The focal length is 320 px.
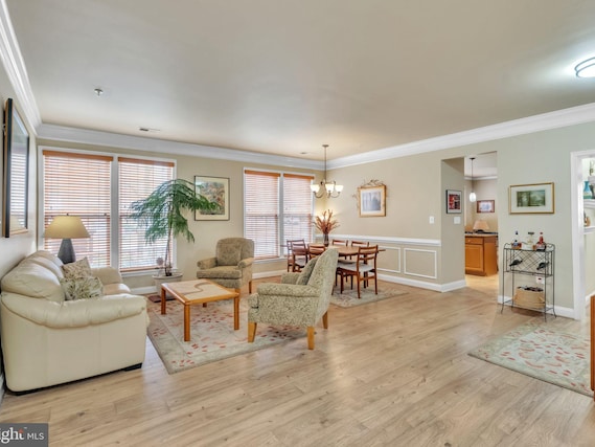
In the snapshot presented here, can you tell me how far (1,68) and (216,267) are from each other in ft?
11.7

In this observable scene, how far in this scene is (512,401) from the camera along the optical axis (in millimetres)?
2257

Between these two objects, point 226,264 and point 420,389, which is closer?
point 420,389

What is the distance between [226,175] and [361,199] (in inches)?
115

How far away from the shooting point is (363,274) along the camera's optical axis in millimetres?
6030

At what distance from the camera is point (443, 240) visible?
554 cm

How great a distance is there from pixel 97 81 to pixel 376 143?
4345 millimetres

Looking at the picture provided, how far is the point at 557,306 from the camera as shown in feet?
13.7

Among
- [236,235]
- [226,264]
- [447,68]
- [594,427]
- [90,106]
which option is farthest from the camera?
[236,235]

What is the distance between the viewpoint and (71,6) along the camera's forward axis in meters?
2.17

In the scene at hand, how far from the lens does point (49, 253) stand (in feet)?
13.1

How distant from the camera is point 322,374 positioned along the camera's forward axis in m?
2.73

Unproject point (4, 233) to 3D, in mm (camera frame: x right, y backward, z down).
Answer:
(-2212, -2519, 79)

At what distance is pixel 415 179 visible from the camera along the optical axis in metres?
5.90

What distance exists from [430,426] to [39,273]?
313cm

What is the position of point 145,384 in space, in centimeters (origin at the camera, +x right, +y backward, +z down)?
(-122, -264, 130)

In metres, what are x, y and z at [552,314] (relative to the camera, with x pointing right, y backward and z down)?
(3.46, -4.18, 1.23)

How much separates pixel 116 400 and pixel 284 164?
561 cm

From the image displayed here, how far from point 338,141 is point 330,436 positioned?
475 cm

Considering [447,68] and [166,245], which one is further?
[166,245]

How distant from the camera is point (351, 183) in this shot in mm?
7238

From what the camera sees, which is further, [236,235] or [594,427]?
[236,235]

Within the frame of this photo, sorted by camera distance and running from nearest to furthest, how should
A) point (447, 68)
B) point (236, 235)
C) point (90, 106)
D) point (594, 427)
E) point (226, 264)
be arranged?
point (594, 427)
point (447, 68)
point (90, 106)
point (226, 264)
point (236, 235)
